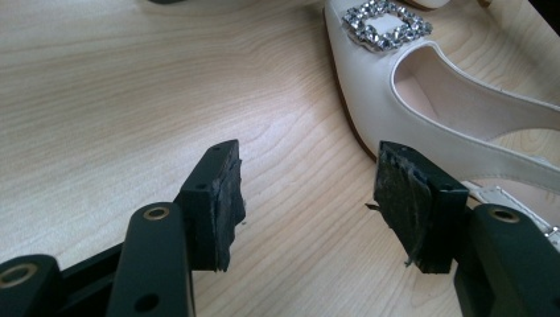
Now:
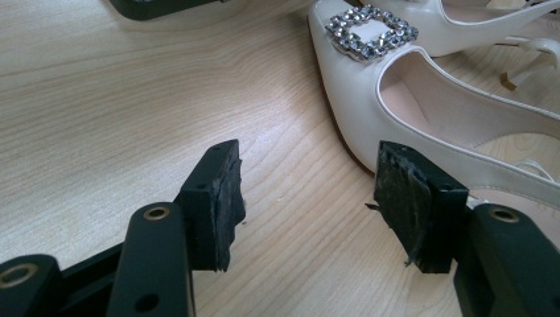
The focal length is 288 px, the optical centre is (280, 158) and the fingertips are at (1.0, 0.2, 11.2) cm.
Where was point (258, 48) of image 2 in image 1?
[274, 37]
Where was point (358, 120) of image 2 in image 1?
[371, 110]
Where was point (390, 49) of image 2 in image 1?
[404, 42]
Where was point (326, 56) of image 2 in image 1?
[341, 47]
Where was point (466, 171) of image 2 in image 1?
[478, 160]
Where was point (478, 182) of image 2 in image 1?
[489, 172]
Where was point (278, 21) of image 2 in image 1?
[294, 13]
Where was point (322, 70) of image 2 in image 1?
[337, 61]
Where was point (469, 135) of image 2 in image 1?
[479, 129]
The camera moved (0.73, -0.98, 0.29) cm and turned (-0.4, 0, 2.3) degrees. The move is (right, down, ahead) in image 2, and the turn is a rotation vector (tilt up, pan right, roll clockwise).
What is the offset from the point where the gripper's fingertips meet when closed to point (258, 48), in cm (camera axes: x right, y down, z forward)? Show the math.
In image 1: (274, 37)
Lens distortion: small
Corrected for the turn = (274, 37) rotated by (0.4, 0, -2.3) degrees = (269, 35)
Disparity in y = 35 - 48 = -13 px
Pixels from centre = 35 - 158 = -123 px
Depth = (focal length * move down - pixels from centre * move ahead) / disparity = (288 * (-0.98) - (-123) * 0.29) / (-13) = (-282.24 - (-35.67)) / (-13) = -246.57 / (-13) = 19.0 cm
Right of the camera = (x - centre x) * depth / focal length = (258 - 280) * 19.0 / 288 = -1.5 cm
Down from the camera = (y - centre y) * depth / focal length = (48 - 158) * 19.0 / 288 = -7.3 cm
Offset = (right, down, depth) - fingertips = (-1.5, -7.3, 19.0) - (1.0, 0.2, 11.2) = (-2.5, -7.5, 7.8) cm
Between the fingers? no
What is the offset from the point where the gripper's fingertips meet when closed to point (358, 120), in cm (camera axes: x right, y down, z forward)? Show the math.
In image 1: (371, 110)
Lens distortion: small
Corrected for the turn = (371, 110) rotated by (0.4, 0, -2.3) degrees = (369, 104)
Disparity in y = 104 - 120 = -16 px
Pixels from centre = 104 - 158 = -54 px
Depth = (focal length * move down - pixels from centre * move ahead) / disparity = (288 * (-0.98) - (-54) * 0.29) / (-16) = (-282.24 - (-15.66)) / (-16) = -266.58 / (-16) = 16.7 cm
Right of the camera = (x - centre x) * depth / focal length = (358 - 280) * 16.7 / 288 = 4.5 cm
Down from the camera = (y - centre y) * depth / focal length = (120 - 158) * 16.7 / 288 = -2.2 cm
Offset = (right, down, depth) - fingertips = (4.5, -2.2, 16.7) - (1.0, 0.2, 11.2) = (3.5, -2.4, 5.5) cm
Between the fingers? no
